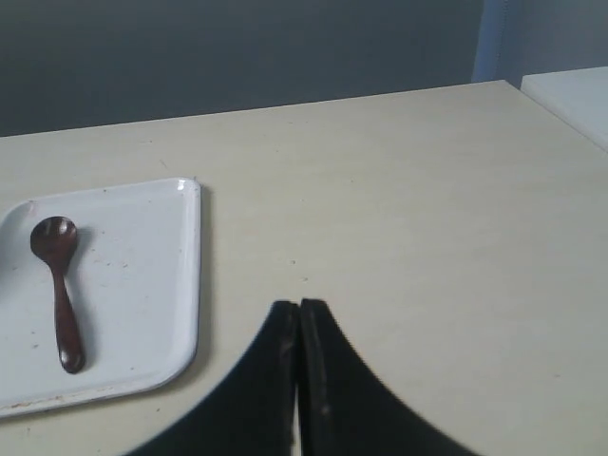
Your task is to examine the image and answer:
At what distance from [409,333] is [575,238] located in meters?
0.18

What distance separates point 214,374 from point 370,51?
73.0 cm

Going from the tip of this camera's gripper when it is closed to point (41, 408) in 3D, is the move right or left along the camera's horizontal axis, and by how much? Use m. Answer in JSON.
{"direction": "left", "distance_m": 0.159}

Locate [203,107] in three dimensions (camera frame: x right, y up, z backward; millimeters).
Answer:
(-185, 189, -876)

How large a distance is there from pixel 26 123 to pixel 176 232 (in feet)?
1.85

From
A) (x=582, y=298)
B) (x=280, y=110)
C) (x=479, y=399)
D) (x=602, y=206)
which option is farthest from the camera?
(x=280, y=110)

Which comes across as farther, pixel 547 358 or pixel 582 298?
pixel 582 298

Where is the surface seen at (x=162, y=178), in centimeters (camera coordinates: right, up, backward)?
(-15.7, 3.4, -52.6)

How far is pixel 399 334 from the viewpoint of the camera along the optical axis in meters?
0.33

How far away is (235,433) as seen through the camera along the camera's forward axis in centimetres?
6.3

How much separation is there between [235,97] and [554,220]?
620mm

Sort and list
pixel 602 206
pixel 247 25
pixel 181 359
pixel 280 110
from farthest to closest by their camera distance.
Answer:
pixel 247 25
pixel 280 110
pixel 602 206
pixel 181 359

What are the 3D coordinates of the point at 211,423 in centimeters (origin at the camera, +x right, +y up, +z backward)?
(-1.3, -3.0, -6.6)

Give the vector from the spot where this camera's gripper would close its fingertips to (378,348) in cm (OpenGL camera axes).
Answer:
(5.2, -6.2, -19.8)

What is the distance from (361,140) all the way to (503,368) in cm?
32.5

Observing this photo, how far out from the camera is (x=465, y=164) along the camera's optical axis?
0.50 meters

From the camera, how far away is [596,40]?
2.321 ft

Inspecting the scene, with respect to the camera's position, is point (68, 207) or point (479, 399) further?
point (68, 207)

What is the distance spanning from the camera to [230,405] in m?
0.07

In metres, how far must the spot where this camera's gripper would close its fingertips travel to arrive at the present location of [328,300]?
0.24

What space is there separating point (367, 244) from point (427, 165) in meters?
0.15

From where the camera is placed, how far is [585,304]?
335 mm

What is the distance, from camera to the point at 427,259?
1.258 feet

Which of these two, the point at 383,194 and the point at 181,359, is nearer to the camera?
the point at 181,359

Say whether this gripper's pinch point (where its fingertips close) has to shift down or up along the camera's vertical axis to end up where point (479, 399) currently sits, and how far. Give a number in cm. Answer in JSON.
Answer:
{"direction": "down", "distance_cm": 8.2}

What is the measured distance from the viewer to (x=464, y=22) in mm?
895

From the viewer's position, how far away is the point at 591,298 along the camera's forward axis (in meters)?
0.34
